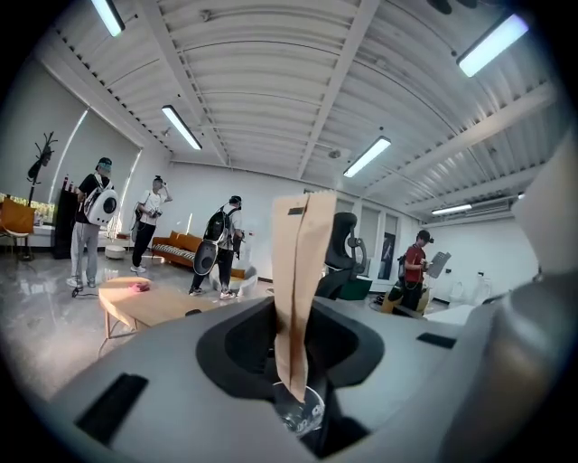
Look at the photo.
### Where along the depth axis is the spot at pixel (330, 116), counting from the camera, in feet? Tell me briefly.
Somewhere near 5.1 ft.

### What's the depth to the spot at pixel (384, 165), in feet? Tell me briefly.
Close to 7.4 ft.

### Which has more distance from the camera: the spot at pixel (405, 170) or the spot at pixel (369, 203)? Answer in a sentence.
The spot at pixel (369, 203) is further.

### How far from the spot at pixel (384, 165) is the spot at pixel (369, 203), in feet? Tell me briefly.
~5.5 ft

### Say the depth of the spot at pixel (220, 120). In feet, please. Tell me briefly.
6.1 ft.

### At what distance from the camera does the spot at pixel (335, 159) appear, in feet? Tell me briefly.
About 8.2 ft from the camera.

### distance the spot at pixel (220, 120) and the spot at pixel (198, 130)
In feet, please. Answer in a sentence.
The distance is about 2.1 ft.

